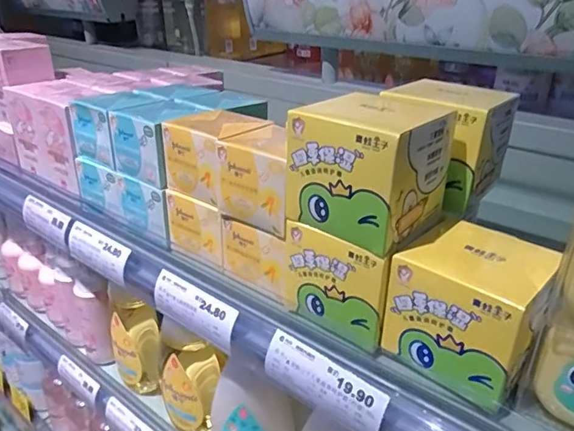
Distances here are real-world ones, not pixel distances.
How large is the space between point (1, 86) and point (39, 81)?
3.9cm

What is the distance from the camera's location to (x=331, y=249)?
296 mm

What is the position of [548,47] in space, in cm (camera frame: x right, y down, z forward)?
(28.5, -18.3, 52.4)

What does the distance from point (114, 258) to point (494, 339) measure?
331 millimetres

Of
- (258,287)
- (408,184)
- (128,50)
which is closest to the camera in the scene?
(408,184)

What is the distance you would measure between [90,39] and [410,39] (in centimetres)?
83.9

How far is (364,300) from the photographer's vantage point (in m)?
0.29

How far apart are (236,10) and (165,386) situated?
848 mm

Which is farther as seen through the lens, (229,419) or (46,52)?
(46,52)

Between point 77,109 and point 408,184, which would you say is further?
point 77,109

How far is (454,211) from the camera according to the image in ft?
1.06

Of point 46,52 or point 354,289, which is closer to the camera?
point 354,289

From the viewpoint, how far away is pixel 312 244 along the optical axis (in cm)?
30.5

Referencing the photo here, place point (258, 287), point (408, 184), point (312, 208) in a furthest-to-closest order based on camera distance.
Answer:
point (258, 287)
point (312, 208)
point (408, 184)

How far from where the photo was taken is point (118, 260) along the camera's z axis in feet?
1.44

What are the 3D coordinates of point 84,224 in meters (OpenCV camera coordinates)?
(-0.200, 0.009, 0.473)

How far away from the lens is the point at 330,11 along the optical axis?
67.3 centimetres

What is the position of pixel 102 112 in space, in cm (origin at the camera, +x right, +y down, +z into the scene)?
(-15.8, -8.8, 41.1)

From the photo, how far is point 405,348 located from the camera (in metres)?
0.29

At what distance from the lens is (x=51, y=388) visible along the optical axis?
0.83 meters

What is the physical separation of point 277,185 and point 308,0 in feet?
1.56

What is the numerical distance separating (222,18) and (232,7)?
3.8cm

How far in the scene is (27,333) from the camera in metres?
0.72
